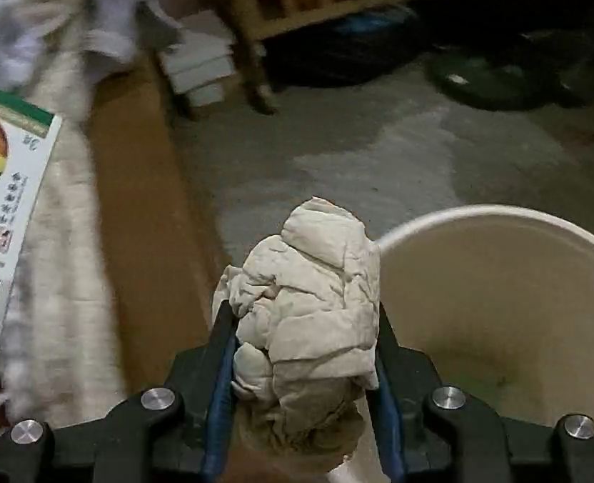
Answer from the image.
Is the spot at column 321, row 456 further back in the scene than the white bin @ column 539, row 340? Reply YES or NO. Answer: NO.
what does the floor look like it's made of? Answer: concrete or cement
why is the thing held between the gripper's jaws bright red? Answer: it isn't red, it's an off-white, crumpled thing.
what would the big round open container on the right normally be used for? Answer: holding trash or other items
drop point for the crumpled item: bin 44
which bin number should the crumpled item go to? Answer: bin 44
